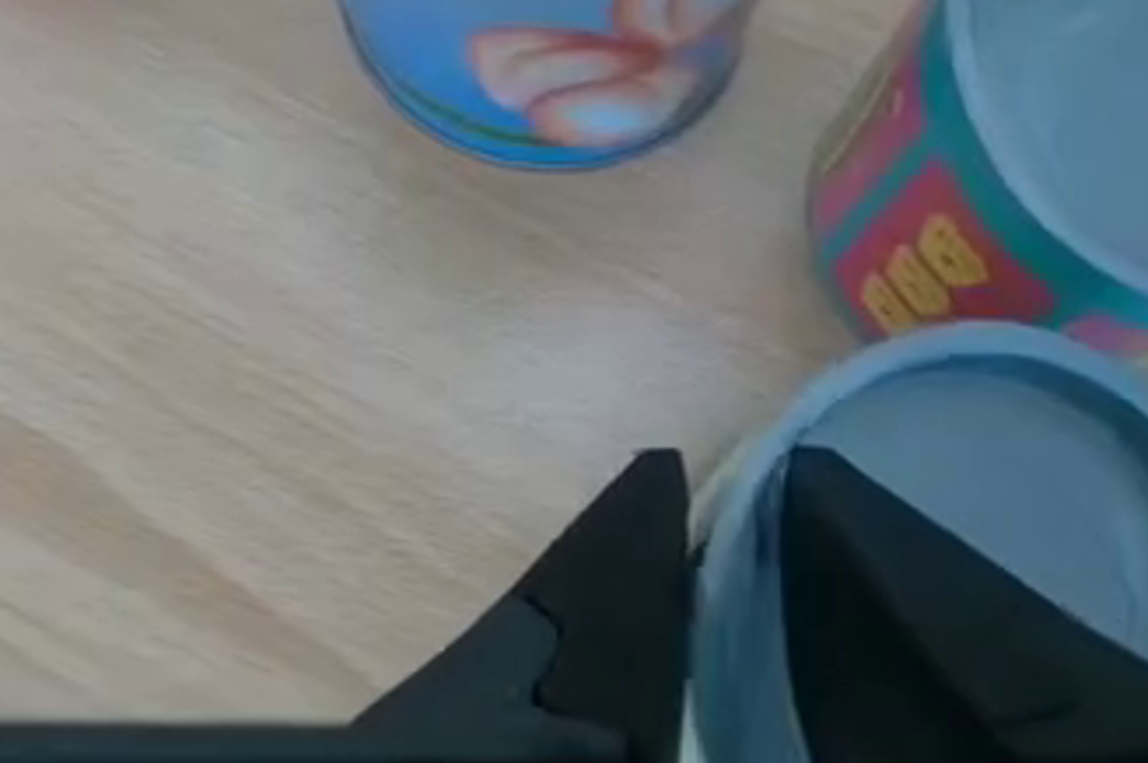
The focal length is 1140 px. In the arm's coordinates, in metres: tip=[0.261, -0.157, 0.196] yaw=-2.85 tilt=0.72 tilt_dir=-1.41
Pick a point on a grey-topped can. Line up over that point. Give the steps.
Grey-topped can: pixel (1051, 551)
Going straight down, the gripper lands at: (732, 504)
Error right in the picture ~ 0.035 m
Error up in the picture ~ -0.003 m
Picture right, in the arm's axes = (cos(yaw), sin(yaw)) = (cos(-2.85), sin(-2.85)) = (-0.958, -0.287)
Picture up, in the arm's axes = (-sin(yaw), cos(yaw)) = (0.287, -0.958)
Move = error right * picture right + error up * picture up = 0.035 * (-0.958, -0.287) + (-0.003) * (0.287, -0.958) = (-0.034, -0.007) m
Target = tip + move = (0.261, -0.157) + (-0.034, -0.007) = (0.227, -0.164) m
Length of the move = sqrt((-0.034)**2 + (-0.007)**2) = 0.035 m
Already lined up (within 0.02 m)? 0.035 >= 0.02, so no
